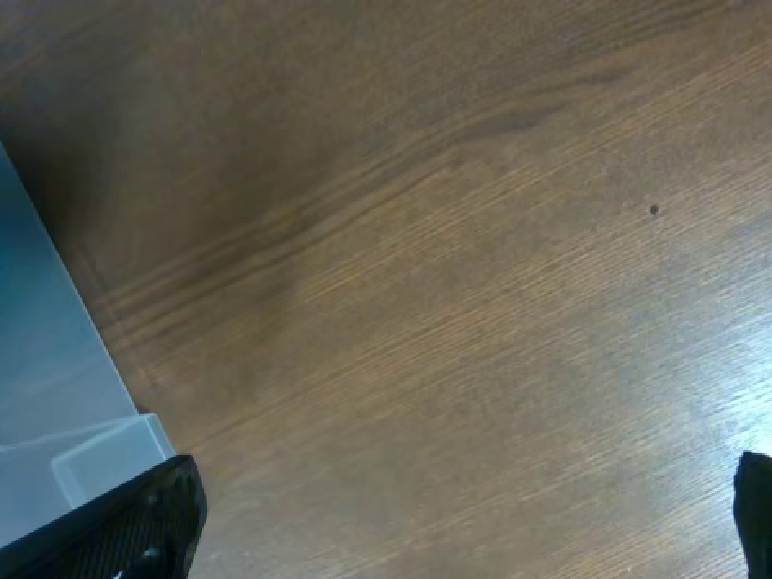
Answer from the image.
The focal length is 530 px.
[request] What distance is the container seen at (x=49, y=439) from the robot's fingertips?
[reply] It's 13.2 inches.
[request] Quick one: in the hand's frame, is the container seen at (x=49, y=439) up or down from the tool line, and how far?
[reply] It's 5.5 inches down.
